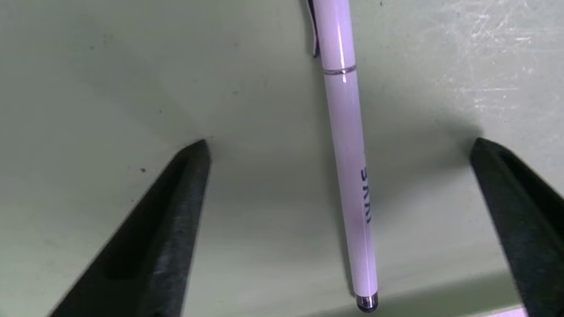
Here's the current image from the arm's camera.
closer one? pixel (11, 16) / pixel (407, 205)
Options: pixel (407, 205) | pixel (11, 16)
pixel (11, 16)
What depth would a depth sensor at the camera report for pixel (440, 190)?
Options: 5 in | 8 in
5 in
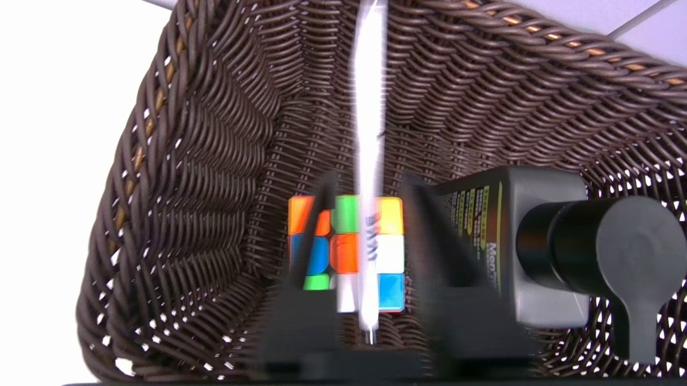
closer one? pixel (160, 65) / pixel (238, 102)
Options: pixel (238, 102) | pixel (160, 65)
pixel (160, 65)
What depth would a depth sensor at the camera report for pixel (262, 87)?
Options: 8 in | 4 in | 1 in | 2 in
8 in
